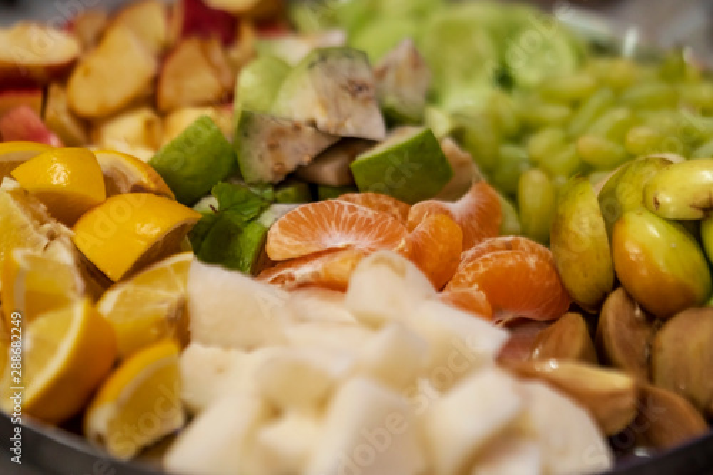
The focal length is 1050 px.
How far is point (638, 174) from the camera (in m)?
0.362
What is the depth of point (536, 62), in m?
0.528
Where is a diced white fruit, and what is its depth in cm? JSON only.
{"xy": [332, 94], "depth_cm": 41.0}
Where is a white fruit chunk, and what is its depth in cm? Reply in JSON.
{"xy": [454, 341], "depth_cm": 29.2}
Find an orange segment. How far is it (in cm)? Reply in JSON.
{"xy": [332, 230], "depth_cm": 35.4}
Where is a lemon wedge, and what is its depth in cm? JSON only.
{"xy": [133, 231], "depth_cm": 33.2}
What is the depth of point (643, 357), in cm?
32.3
